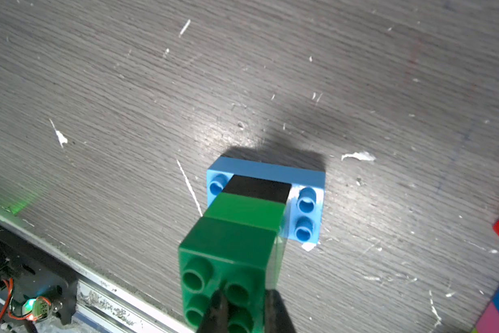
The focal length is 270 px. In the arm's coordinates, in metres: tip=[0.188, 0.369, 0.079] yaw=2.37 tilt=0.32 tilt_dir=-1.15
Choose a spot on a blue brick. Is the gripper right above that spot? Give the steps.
Blue brick: at (307, 181)
Going straight down, the gripper lands at: (253, 302)
Gap right in the image ≈ 0.011 m
Gap up in the image ≈ 0.018 m
Image right, in the arm's axes = (cos(yaw), sin(yaw)) = (cos(2.37), sin(2.37)) = (-0.717, 0.697)
Image up, in the arm's axes = (-sin(yaw), cos(yaw)) = (-0.697, -0.717)
Move = gap right × image right + gap up × image up = 0.011 × (-0.717, 0.697) + 0.018 × (-0.697, -0.717) = (-0.020, -0.005) m
New position = tip + move = (0.188, 0.369) + (-0.020, -0.005) = (0.168, 0.364) m
Length of the move = √((-0.020)² + (-0.005)²) = 0.021 m
Lined up (within 0.02 m)? 0.021 ≥ 0.02, so no
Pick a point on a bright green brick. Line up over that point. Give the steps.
Bright green brick: at (259, 213)
Going straight down, the gripper lands at: (253, 302)
Gap right in the image ≈ -0.005 m (measured parallel to the ground, though from here the point appears right of the landing spot)
Gap up in the image ≈ 0.017 m
Image right, in the arm's axes = (cos(yaw), sin(yaw)) = (cos(2.37), sin(2.37)) = (-0.717, 0.697)
Image up, in the arm's axes = (-sin(yaw), cos(yaw)) = (-0.697, -0.717)
Move = gap right × image right + gap up × image up = -0.005 × (-0.717, 0.697) + 0.017 × (-0.697, -0.717) = (-0.008, -0.016) m
New position = tip + move = (0.188, 0.369) + (-0.008, -0.016) = (0.180, 0.353) m
Length of the move = √((-0.008)² + (-0.016)²) = 0.018 m
Lined up to begin with (within 0.02 m)? 0.018 < 0.02, so yes
